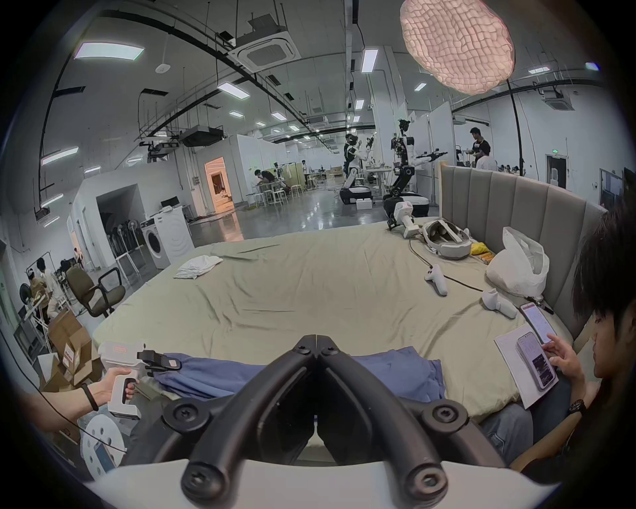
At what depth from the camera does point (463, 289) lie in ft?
1.591

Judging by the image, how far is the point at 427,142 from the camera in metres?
2.776

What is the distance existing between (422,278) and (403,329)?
0.245m

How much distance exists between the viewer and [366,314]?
0.492 meters

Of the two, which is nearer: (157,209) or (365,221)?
(365,221)

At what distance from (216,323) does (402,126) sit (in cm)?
310.1

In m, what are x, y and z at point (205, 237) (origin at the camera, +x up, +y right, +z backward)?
(0.394, -2.608, -3.842)

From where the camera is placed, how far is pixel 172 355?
15.43 inches

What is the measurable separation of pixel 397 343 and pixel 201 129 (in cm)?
764.8

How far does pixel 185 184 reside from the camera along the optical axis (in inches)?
240.95

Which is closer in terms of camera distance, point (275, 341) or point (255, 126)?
point (275, 341)

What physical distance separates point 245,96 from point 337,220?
4.308 metres

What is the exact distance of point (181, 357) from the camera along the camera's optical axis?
0.390 meters

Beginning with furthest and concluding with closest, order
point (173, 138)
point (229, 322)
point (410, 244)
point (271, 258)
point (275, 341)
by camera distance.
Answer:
point (173, 138)
point (271, 258)
point (410, 244)
point (229, 322)
point (275, 341)

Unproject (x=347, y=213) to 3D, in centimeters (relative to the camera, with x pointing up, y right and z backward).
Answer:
(76.9, 55.0, -345.5)

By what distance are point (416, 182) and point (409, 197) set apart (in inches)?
74.45

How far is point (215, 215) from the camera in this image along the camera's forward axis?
6421 millimetres

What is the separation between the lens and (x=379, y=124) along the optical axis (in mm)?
4758

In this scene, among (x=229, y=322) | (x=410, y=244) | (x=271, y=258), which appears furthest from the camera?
(x=271, y=258)

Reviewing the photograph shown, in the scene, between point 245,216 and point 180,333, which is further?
point 245,216

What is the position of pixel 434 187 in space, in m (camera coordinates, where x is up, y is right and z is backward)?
(1.284, 2.227, -3.015)

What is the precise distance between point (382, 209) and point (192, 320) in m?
3.399

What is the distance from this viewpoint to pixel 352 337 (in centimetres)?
43.0
